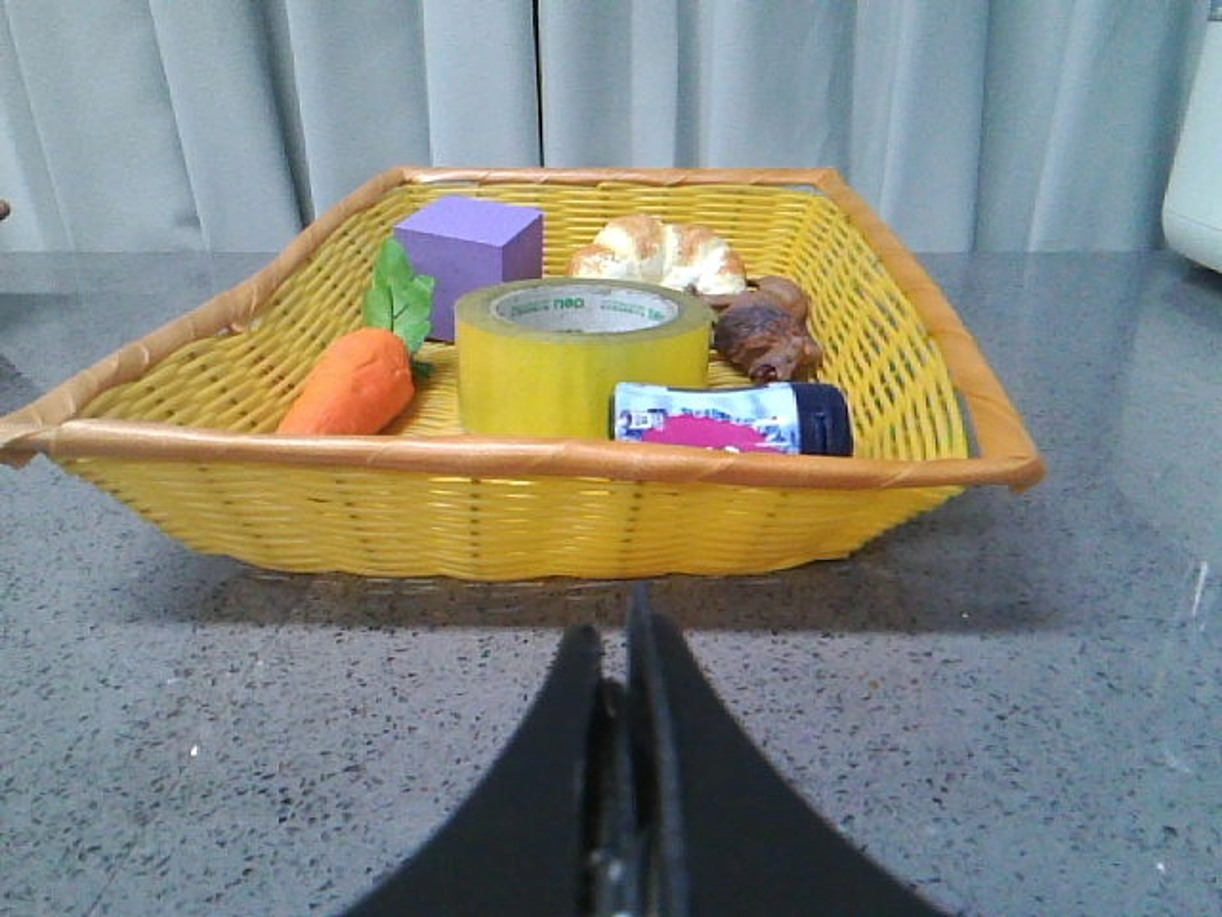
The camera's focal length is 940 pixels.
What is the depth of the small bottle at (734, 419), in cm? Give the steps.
Real size ~ 7.7 cm
Opposite edges: (611, 419), (848, 419)
Size in the image = 848 - 611 = 237 px
Distance from the camera = focal length * real size / size in the image = 940 * 7.7 / 237 = 30.5 cm
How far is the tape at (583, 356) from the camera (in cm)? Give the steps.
Real size ~ 10.1 cm
Opposite edges: (458, 353), (706, 364)
Size in the image = sqrt((706 - 458)**2 + (364 - 353)**2) = 248 px
Distance from the camera = focal length * real size / size in the image = 940 * 10.1 / 248 = 38.3 cm
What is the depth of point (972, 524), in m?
0.339
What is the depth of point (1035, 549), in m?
0.323
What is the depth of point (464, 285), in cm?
48.1
